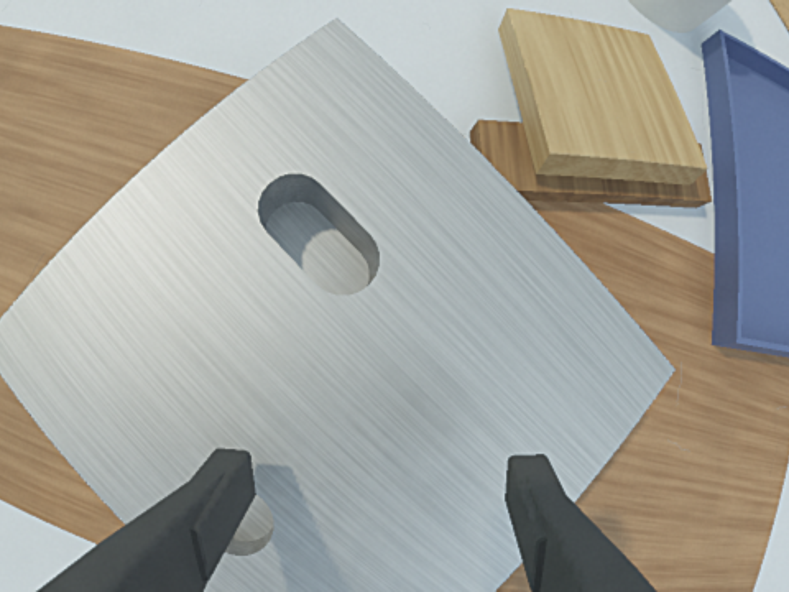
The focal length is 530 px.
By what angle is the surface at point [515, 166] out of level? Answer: 0°
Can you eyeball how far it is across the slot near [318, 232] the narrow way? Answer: 0.021 metres
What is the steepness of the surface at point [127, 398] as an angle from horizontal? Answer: 0°
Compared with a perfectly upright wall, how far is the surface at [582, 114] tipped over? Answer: 77°
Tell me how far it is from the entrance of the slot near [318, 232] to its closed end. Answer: 0.028 metres
